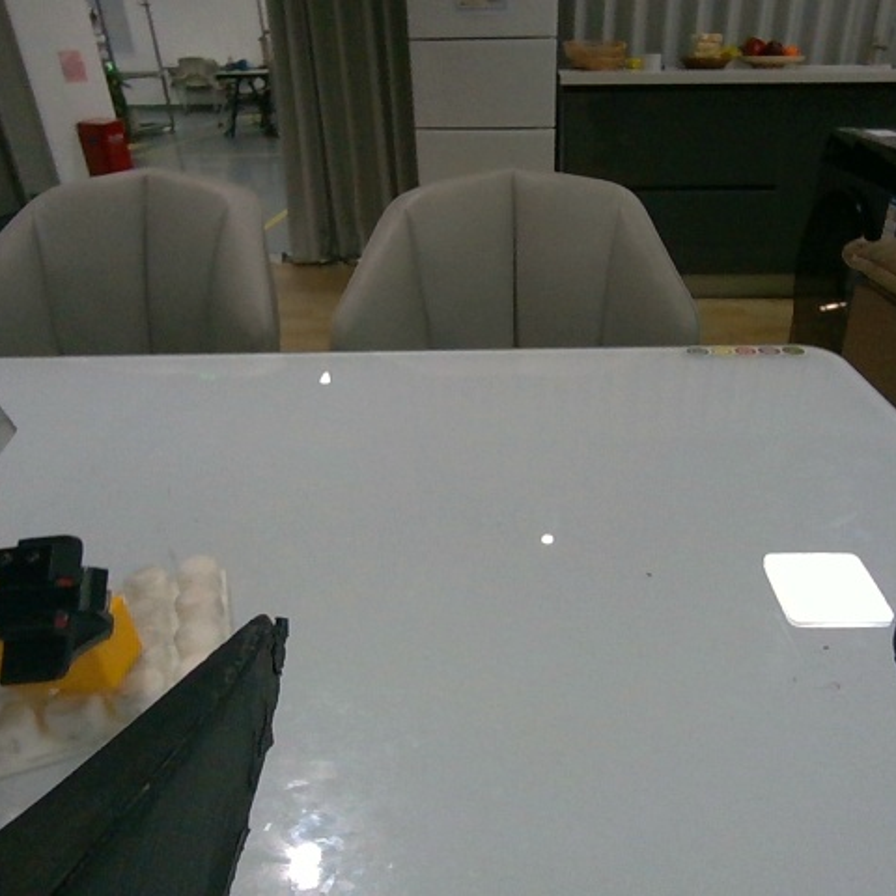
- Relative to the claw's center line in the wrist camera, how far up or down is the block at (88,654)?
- 20cm down
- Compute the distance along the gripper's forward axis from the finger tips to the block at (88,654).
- 19cm
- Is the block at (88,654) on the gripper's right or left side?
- left
